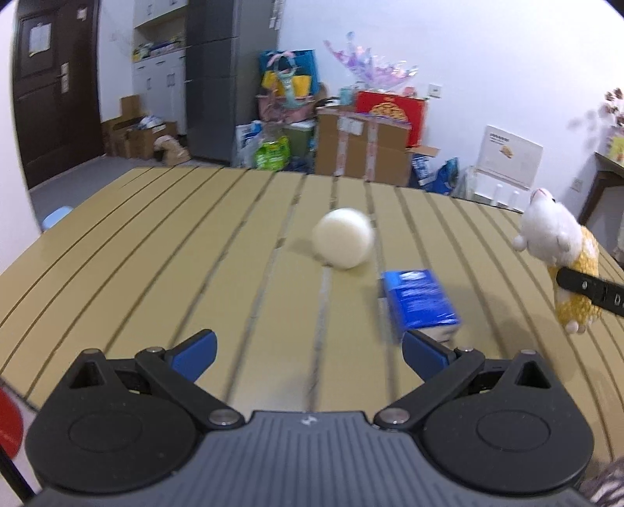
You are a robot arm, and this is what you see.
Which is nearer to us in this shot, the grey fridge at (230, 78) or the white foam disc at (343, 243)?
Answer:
the white foam disc
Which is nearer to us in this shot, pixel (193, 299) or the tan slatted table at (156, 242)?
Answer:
pixel (193, 299)
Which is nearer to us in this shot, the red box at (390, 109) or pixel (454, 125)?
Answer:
the red box at (390, 109)
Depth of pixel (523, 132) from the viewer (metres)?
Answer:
1.431m
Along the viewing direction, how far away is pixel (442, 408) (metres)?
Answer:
0.060m
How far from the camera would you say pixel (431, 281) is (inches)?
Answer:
10.6in
